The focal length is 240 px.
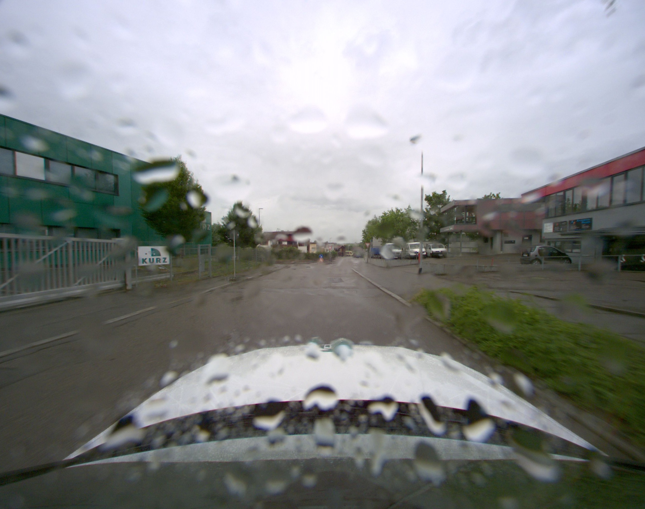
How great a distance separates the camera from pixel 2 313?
245 inches

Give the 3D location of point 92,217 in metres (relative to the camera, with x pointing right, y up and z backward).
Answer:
(-16.12, 2.41, -16.58)

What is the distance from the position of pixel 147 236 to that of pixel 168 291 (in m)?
13.4

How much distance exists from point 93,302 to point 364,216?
35138mm

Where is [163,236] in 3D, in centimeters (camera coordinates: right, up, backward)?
(-1214, 118, -1788)

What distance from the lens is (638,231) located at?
12307mm

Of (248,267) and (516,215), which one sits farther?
(516,215)

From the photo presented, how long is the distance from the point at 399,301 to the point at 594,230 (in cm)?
1404

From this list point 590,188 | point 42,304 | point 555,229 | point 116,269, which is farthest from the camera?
point 555,229

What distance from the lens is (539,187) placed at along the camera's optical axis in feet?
72.2

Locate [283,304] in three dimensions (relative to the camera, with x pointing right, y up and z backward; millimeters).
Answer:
(-1329, -1547, -7356)

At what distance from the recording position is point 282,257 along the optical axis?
66.2m

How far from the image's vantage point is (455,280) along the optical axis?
1160 centimetres

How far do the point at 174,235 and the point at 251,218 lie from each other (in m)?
11.7

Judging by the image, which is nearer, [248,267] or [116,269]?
[116,269]

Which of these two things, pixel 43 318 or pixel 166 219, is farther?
pixel 166 219

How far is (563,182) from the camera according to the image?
1884 cm

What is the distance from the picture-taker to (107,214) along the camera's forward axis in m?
17.4

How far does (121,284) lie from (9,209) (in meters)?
9.49

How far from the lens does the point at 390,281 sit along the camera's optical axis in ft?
39.9

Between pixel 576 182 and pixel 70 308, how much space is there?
28396 millimetres

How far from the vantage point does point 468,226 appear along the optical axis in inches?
1171

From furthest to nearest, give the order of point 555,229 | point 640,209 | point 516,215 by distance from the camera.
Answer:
1. point 516,215
2. point 555,229
3. point 640,209
